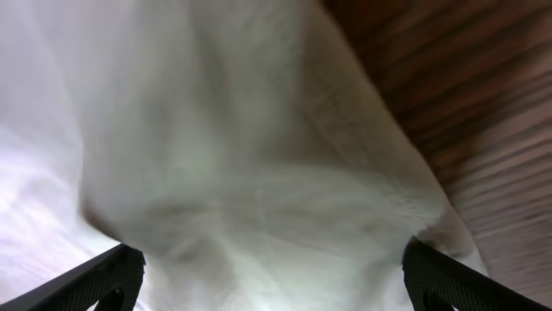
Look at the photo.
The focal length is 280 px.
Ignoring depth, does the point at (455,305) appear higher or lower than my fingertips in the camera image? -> lower
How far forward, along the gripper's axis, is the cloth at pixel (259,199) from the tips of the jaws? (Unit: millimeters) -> 7
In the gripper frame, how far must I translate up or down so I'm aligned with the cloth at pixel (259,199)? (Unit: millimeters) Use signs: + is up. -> +19
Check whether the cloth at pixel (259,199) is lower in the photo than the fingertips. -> no
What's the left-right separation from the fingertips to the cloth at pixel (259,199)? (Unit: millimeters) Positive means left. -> +5
